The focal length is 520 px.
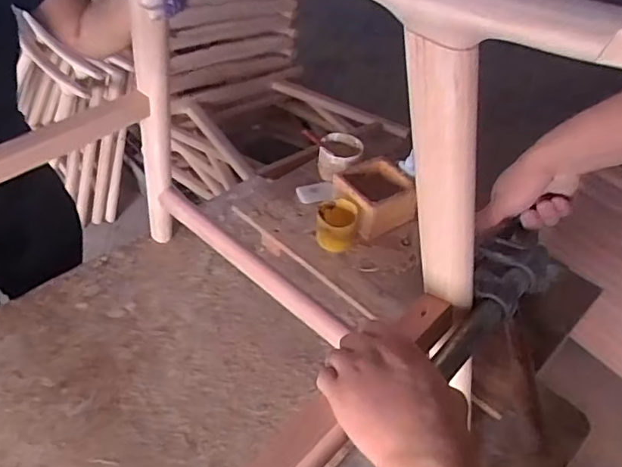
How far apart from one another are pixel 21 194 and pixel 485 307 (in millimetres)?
855

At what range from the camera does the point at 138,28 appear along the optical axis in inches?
25.31

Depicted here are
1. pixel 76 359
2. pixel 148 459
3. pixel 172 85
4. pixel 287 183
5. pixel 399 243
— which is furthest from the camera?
pixel 172 85

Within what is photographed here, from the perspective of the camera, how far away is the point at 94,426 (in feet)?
2.45

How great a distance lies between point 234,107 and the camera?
2.09 metres

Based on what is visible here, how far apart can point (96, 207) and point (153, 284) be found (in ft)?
3.94

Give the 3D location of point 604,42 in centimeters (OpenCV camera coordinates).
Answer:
(16.6, -10.8, 29.4)

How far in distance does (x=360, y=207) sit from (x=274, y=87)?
132.3 centimetres

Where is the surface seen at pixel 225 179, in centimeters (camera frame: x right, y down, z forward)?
(-30.3, -19.2, 184.0)

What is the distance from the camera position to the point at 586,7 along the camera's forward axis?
303 millimetres

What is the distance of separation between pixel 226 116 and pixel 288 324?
140.2 centimetres

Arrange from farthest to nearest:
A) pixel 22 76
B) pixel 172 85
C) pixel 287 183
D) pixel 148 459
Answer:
pixel 172 85 → pixel 22 76 → pixel 287 183 → pixel 148 459

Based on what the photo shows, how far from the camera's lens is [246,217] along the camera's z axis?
1.02 meters

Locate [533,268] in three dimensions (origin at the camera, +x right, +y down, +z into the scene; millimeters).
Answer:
(235, 37, 548)

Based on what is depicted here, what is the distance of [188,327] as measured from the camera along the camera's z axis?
87.3 centimetres

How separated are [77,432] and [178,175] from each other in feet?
4.46

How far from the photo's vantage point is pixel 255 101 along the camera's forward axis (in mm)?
2114

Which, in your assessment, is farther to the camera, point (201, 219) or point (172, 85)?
point (172, 85)

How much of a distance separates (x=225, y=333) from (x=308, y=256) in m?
0.21

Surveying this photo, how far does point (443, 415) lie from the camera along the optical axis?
1.303ft

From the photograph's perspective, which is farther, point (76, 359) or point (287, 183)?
point (287, 183)

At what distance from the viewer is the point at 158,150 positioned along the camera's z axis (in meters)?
0.82

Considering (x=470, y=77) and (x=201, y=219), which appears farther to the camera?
(x=201, y=219)
